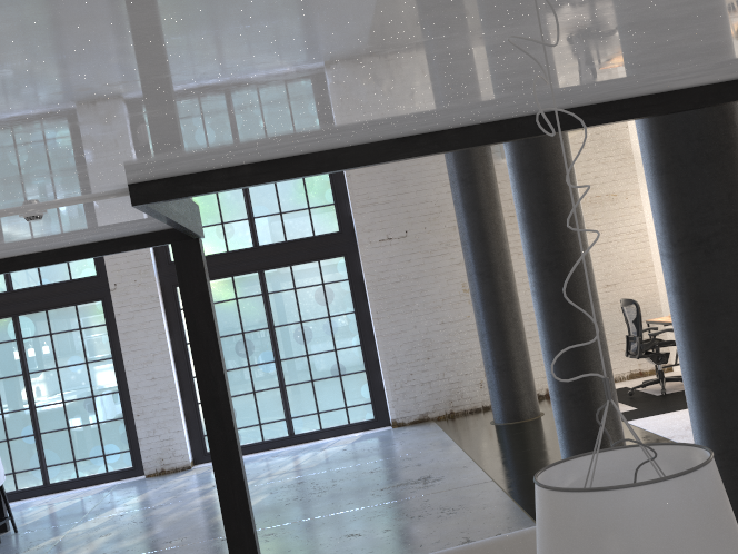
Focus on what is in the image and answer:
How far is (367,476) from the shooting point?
30.4 feet

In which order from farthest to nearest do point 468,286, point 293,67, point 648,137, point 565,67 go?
point 468,286
point 648,137
point 565,67
point 293,67

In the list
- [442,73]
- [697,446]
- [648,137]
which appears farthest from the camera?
[648,137]

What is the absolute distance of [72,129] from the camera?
8.49 feet

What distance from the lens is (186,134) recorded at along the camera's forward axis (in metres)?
2.93

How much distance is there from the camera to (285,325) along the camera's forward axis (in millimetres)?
12347

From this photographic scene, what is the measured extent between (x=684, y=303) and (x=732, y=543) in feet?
10.5

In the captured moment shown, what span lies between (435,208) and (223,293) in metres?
2.82

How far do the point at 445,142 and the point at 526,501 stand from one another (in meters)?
4.10

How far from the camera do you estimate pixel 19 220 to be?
417 cm

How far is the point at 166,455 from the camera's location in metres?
11.9

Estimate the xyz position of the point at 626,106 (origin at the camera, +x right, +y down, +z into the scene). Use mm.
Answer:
(1005, -666, 3818)

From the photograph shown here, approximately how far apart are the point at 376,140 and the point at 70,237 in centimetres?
216

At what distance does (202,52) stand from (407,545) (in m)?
5.09

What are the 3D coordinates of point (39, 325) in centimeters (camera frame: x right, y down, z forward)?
(-401, 59, 1219)

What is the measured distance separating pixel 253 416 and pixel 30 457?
273 centimetres

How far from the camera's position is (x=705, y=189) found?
15.1 feet

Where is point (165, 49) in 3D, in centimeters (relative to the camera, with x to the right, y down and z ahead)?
(-41, -45, 199)

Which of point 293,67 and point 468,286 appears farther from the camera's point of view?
point 468,286

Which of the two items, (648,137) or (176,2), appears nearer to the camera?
(176,2)

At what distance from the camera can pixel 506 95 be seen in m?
3.25

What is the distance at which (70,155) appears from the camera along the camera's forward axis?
9.61ft

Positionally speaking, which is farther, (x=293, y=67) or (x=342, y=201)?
(x=342, y=201)
